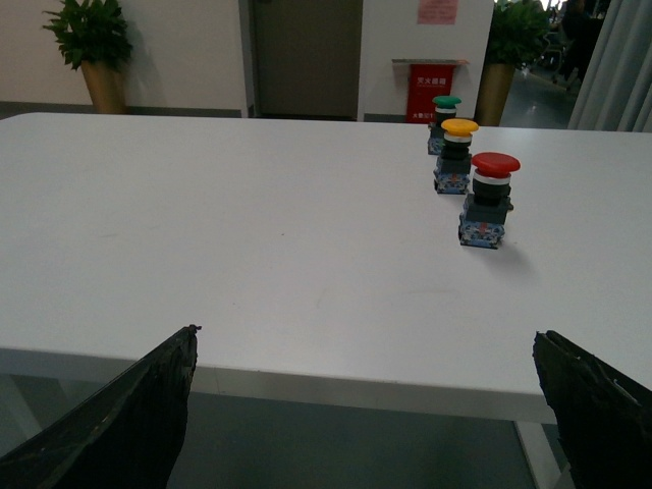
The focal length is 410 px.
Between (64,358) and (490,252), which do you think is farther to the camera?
(490,252)

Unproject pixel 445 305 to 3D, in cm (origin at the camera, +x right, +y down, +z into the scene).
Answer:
(8.5, 4.0, 29.0)

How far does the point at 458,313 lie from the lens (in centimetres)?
28.3

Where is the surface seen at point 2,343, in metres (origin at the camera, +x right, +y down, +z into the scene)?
(-0.207, 0.060, 0.257)

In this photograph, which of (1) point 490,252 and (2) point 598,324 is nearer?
(2) point 598,324

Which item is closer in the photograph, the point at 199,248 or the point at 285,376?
the point at 285,376

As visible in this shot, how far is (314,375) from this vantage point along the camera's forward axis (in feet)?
0.778

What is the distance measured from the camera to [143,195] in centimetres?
45.2

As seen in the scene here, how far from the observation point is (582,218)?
1.335 feet

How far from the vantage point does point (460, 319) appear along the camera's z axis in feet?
0.911

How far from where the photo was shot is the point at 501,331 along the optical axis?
267 mm

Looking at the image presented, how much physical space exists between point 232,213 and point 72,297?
165 mm

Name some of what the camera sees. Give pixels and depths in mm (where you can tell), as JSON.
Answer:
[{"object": "green-capped switch", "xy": [443, 114]}, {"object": "white table", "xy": [254, 234], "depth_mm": 377}, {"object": "red-capped switch", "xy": [486, 199], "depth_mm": 330}, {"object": "yellow button", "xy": [456, 155], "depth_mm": 435}]

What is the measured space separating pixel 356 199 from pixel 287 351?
0.766 ft

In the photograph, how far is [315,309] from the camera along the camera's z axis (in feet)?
0.942

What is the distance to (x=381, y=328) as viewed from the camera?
0.270m

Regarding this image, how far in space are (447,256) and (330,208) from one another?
0.451 feet
